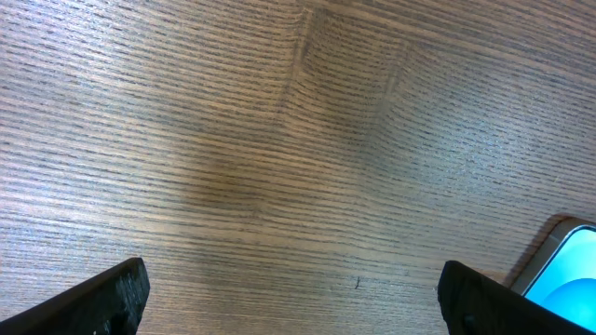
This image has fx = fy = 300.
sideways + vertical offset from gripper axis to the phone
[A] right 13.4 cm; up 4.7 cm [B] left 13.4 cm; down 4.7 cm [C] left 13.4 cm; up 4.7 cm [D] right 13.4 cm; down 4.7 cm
D
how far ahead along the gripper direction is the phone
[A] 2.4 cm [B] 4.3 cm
B
